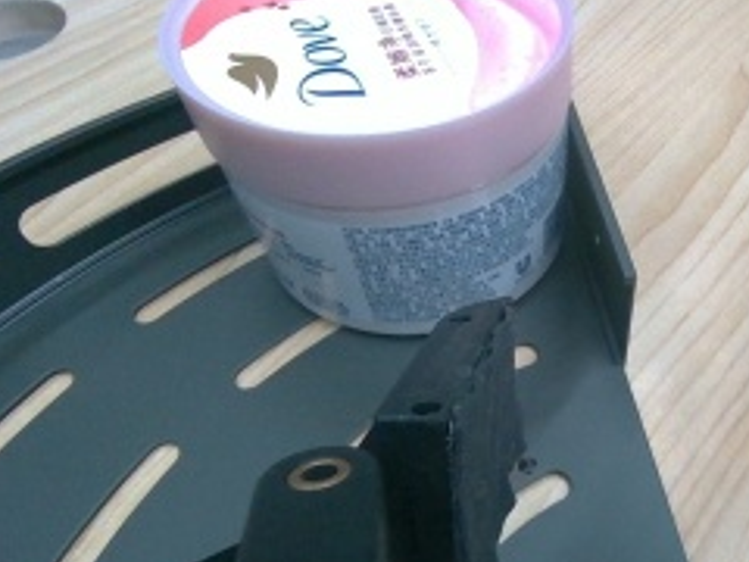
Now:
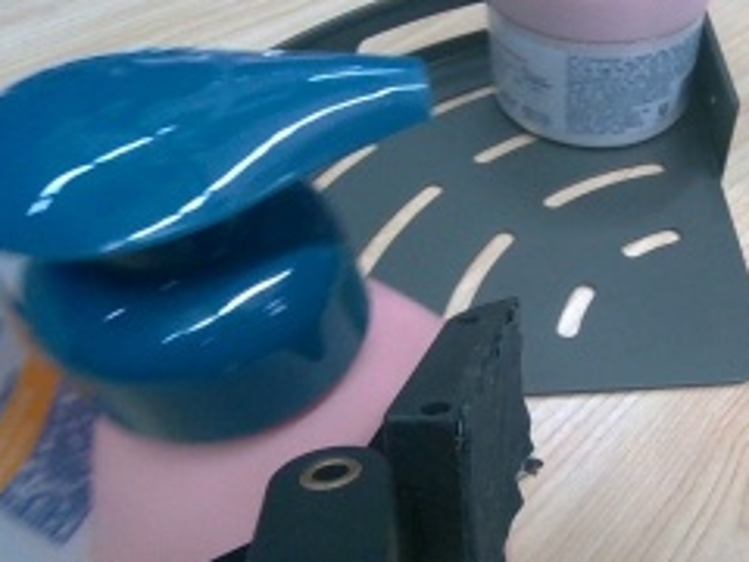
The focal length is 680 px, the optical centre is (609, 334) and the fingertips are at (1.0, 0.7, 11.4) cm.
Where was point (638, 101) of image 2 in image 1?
[479, 269]
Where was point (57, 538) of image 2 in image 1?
out of view
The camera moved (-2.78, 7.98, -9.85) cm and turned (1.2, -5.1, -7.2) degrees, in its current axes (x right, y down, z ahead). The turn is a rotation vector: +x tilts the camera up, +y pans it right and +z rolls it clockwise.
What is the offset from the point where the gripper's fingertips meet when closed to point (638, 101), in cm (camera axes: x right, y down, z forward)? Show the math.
In image 1: (479, 269)
Lens distortion: small
With the camera's turn undone = (479, 269) rotated by (-1.2, 5.1, 7.2) degrees = (549, 272)
Shift in y = 272 − 101 = 171 px
Pixels from centre = 272 − 334 = -62 px
Depth = (focal length × move down − pixels from centre × move ahead) / shift = (680 × 7.98 − (-62) × (-9.85)) / 171 = (5426.4 − 610.7) / 171 = 4815.7 / 171 = 28.2 cm
Right of the camera = (x − centre x) × depth / focal length = (638 − 609) × 28.2 / 680 = 1.2 cm
Down from the camera = (y − centre y) × depth / focal length = (101 − 334) × 28.2 / 680 = -9.7 cm
From the fingertips = (right, down, depth) − fingertips = (1.2, -9.7, 28.2) − (1.0, 0.7, 11.4) = (0.2, -10.4, 16.8) cm
Is that point where the fingertips would close? no
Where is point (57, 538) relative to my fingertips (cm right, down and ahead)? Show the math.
In image 1: out of view, so can't triangulate
Estimated depth ≈ 10.1 cm
Right of the camera = (x − centre x) × depth / focal length = (57 − 609) × 10.1 / 680 = -8.2 cm
Down from the camera = (y − centre y) × depth / focal length = (538 − 334) × 10.1 / 680 = 3.0 cm
From the fingertips = (right, down, depth) − fingertips = (-8.2, 3.0, 10.1) − (1.0, 0.7, 11.4) = (-9.2, 2.3, -1.3) cm
Is that point where the fingertips would close? no
